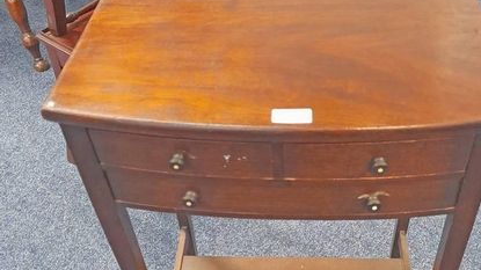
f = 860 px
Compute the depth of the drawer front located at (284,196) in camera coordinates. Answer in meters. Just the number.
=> 1.042
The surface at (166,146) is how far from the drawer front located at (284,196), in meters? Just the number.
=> 0.156
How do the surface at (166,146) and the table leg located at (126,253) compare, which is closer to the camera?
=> surface at (166,146)
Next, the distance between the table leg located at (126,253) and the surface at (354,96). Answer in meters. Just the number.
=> 0.384
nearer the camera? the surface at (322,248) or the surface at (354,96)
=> surface at (354,96)
